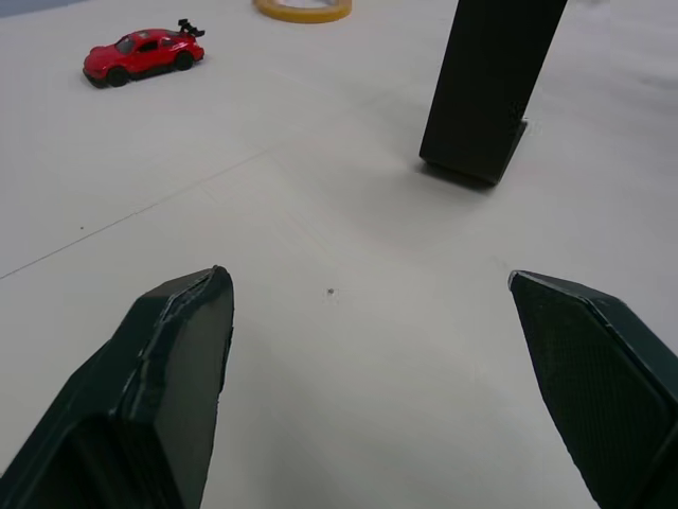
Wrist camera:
Who's closer to the camera, the point at (168, 227) or the point at (522, 299)?
A) the point at (168, 227)
B) the point at (522, 299)
B) the point at (522, 299)
How much farther than the point at (112, 247) is the point at (317, 191) from the camera?
A) 5.7 centimetres
B) 3.4 centimetres
B) 3.4 centimetres
How much distance separates the camera from the point at (482, 165)?
A) 24.7 centimetres
B) 7.4 centimetres
C) 13.5 centimetres
A) 24.7 centimetres
Depth of the point at (469, 164) from the viewer?
A) 25.0 centimetres
B) 15.7 centimetres
A) 25.0 centimetres
what is distance between the point at (469, 164) and the point at (522, 299)
A) 8.0 centimetres
B) 17.1 centimetres
C) 36.8 centimetres
B) 17.1 centimetres
distance camera the point at (566, 347)
A) 12.0 centimetres
B) 7.7 centimetres
C) 18.6 centimetres
B) 7.7 centimetres
